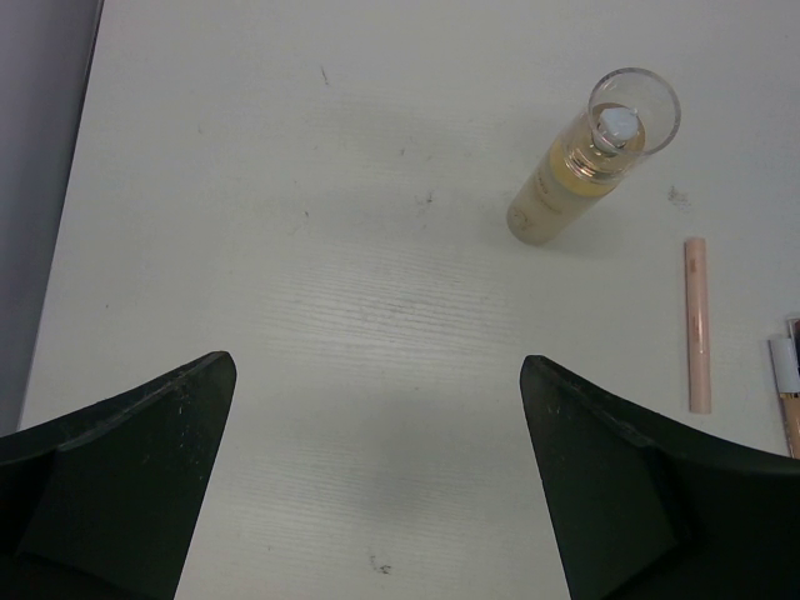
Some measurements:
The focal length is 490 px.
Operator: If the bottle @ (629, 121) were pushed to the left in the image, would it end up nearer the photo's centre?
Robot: Yes
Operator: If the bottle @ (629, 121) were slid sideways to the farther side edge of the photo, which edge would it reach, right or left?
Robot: Left
